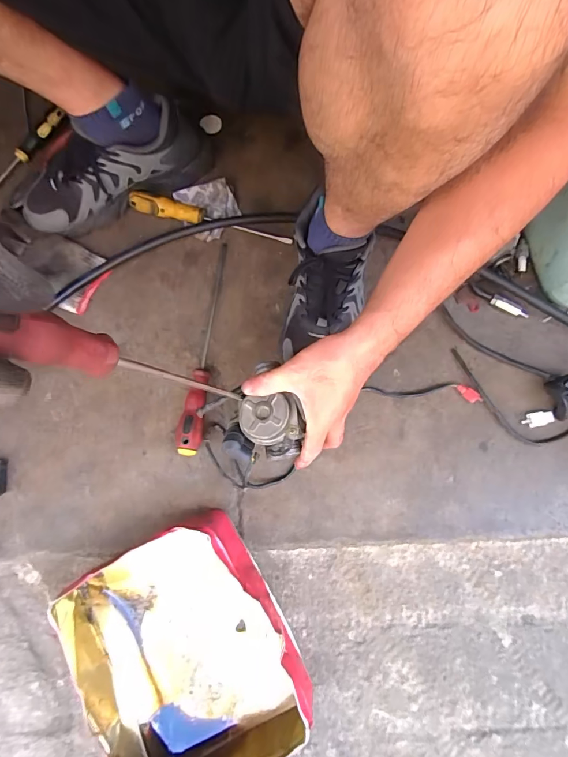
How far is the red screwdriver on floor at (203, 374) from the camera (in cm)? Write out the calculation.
Opposite edges: (221, 243), (192, 456)
Real span parallel to the image plane: about 29.2 cm
Apparent span = sqrt((221 - 192)^2 + (456 - 243)^2) = 215 px
Focal length: about 390 px
Depth = focal length * real span / apparent span = 390 * 29.2 / 215 = 53.0 cm
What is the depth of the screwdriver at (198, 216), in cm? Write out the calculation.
Opposite edges: (129, 199), (292, 241)
Real span parallel to the image plane: about 24.7 cm
Apparent span = sqrt((292 - 129)^2 + (241 - 199)^2) = 168 px
Depth = focal length * real span / apparent span = 390 * 24.7 / 168 = 57.3 cm
